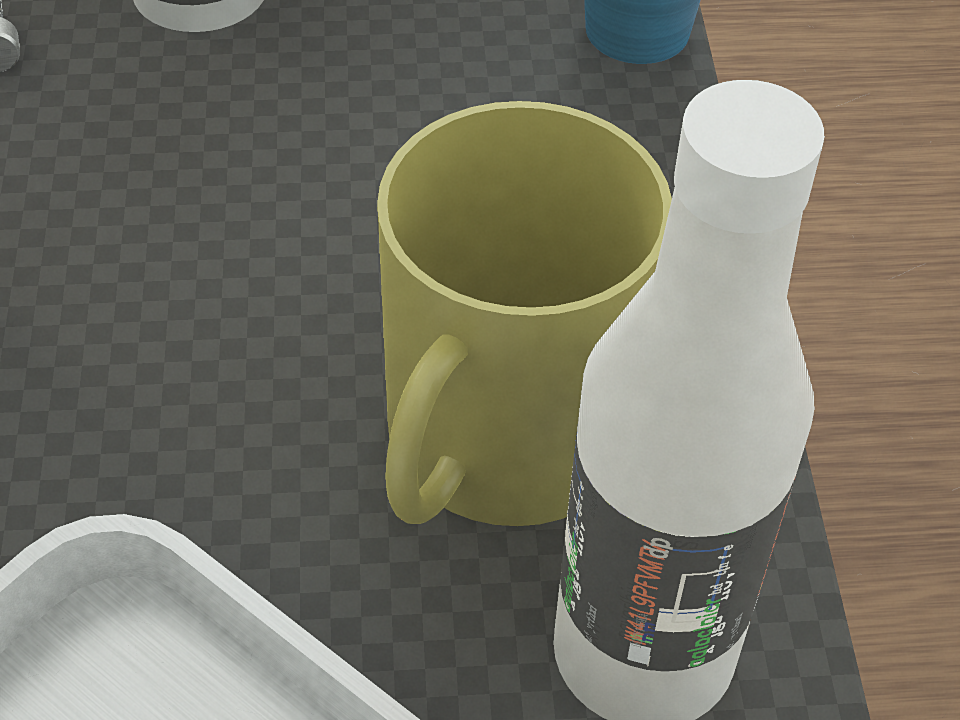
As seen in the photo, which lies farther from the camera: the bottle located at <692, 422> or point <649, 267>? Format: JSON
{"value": "point <649, 267>"}
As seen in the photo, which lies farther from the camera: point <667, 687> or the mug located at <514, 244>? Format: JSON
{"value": "mug located at <514, 244>"}
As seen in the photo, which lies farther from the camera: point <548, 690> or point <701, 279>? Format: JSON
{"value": "point <548, 690>"}
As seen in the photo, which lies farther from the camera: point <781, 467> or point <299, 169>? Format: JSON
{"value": "point <299, 169>"}
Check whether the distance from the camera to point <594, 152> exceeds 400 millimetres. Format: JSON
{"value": true}
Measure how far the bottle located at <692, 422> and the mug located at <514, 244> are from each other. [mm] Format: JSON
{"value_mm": 193}
